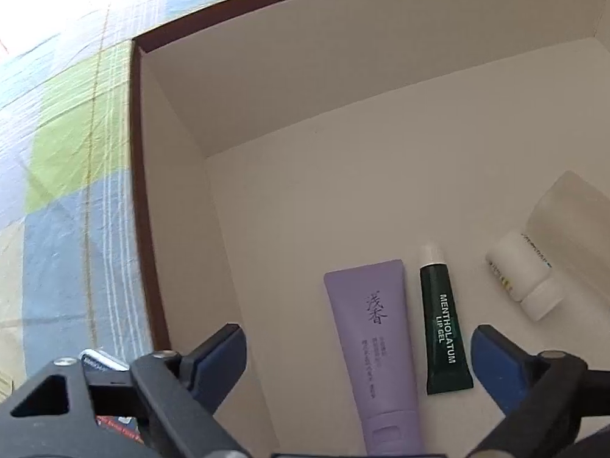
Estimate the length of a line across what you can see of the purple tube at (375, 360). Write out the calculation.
Real span ≈ 3.4 cm
Edge pixels: (346, 364), (411, 356)
Span in pixels = √((411 − 346)² + (364 − 356)²) = 65 px
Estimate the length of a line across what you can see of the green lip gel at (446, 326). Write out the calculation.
Real span ≈ 7.5 cm
Edge pixels: (442, 255), (450, 391)
Span in pixels = √((450 − 442)² + (391 − 255)²) = 136 px
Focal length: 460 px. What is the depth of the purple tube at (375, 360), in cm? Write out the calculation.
Depth = focal length × real span ÷ span in pixels = 460 × 3.4 ÷ 65 = 24.1 cm
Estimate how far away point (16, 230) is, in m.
0.30
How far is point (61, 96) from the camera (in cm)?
37.0
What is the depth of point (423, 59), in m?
0.30
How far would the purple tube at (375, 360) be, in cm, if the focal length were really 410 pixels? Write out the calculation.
Depth = focal length × real span ÷ span in pixels = 410 × 3.4 ÷ 65 = 21.4 cm
